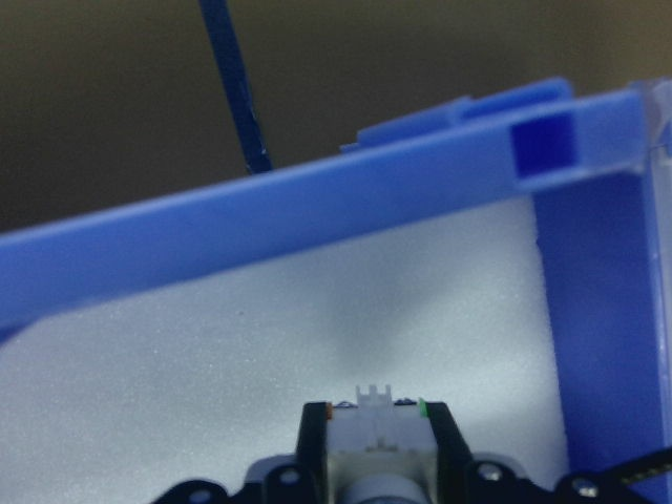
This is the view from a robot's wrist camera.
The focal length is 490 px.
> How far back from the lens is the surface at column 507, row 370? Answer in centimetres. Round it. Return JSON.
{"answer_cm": 23}
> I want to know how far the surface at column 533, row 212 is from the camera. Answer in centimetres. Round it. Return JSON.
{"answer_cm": 22}
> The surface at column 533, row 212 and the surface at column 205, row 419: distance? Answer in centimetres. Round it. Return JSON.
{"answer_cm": 17}
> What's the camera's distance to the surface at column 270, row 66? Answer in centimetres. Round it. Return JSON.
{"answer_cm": 20}
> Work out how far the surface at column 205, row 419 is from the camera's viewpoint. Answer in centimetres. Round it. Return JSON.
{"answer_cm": 21}
